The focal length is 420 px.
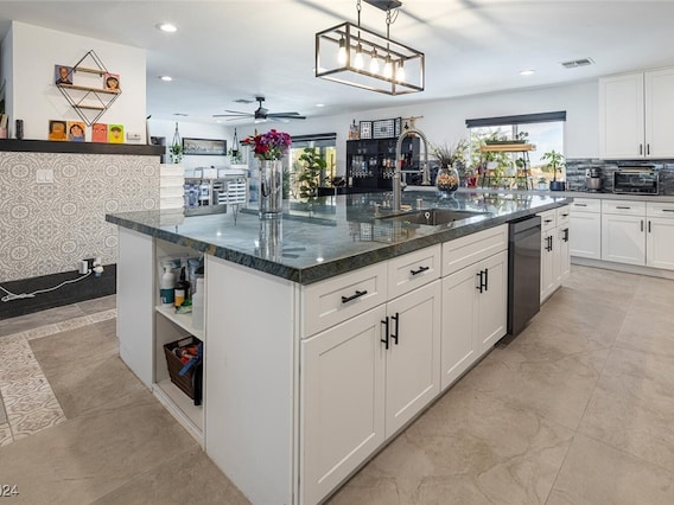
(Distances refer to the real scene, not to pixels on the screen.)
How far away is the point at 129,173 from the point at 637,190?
5.83 metres

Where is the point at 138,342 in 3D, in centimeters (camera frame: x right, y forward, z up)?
(-109, 228, -49)

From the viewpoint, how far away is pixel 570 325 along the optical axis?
3.21 m

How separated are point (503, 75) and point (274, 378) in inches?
202

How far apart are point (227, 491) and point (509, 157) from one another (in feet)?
20.7

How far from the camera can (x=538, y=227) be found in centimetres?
305

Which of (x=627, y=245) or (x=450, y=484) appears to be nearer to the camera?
(x=450, y=484)

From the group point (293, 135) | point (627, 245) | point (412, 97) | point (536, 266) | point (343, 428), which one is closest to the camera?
point (343, 428)

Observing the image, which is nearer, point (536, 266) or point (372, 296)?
point (372, 296)

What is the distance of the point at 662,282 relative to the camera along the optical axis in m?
4.65

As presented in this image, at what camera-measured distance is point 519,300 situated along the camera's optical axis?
2807 mm

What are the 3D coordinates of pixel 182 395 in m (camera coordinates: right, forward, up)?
(-0.76, 2.04, -0.70)

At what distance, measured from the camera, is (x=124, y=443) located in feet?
5.80

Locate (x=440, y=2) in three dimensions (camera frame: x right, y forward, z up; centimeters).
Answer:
(76, 311, 184)

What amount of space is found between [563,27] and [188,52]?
11.6 feet

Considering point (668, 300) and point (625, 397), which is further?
point (668, 300)

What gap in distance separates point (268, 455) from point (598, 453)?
1.35 metres

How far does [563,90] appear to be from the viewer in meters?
5.87

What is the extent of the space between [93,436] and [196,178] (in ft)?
28.7

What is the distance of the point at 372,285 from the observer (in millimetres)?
1477

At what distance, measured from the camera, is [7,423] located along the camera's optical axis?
1.91 metres

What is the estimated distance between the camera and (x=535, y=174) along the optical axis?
6.29 m

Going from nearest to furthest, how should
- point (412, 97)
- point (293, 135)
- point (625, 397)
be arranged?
point (625, 397) → point (412, 97) → point (293, 135)
